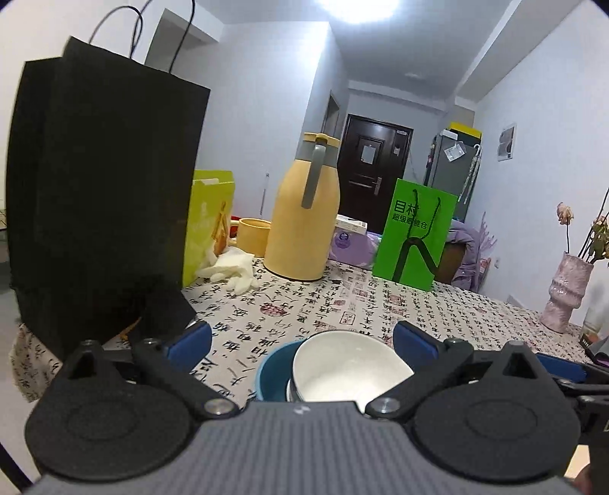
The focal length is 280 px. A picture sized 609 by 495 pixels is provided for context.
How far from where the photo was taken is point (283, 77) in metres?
2.668

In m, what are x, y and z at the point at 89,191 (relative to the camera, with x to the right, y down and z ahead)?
(-0.211, -0.061, 0.218)

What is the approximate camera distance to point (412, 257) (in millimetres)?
728

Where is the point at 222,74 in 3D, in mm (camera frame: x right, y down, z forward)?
(-961, -2133, 2812)

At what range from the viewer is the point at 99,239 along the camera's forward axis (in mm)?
246

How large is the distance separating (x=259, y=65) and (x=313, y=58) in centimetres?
62.0

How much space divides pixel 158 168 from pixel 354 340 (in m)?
0.304

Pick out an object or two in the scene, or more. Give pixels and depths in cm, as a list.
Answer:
- green bag [415, 236]: 71.6 cm
- yellow jug [305, 221]: 57.8 cm
- mug [253, 236]: 69.1 cm
- black paper bag [103, 198]: 23.9 cm
- white bowl [346, 369]: 26.3 cm
- yellow box [208, 225]: 50.6 cm

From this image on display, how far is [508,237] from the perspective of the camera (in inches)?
69.22

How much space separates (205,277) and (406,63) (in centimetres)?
389.9

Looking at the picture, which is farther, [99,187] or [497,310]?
[497,310]

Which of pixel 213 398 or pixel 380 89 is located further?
pixel 380 89

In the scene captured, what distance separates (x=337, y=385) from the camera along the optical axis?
10.04 inches

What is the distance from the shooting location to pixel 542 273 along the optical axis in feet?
3.962

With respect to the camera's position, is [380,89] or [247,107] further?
[380,89]

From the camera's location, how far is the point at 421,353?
10.7cm

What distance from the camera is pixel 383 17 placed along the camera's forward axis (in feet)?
6.854

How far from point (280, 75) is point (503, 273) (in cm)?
286.2
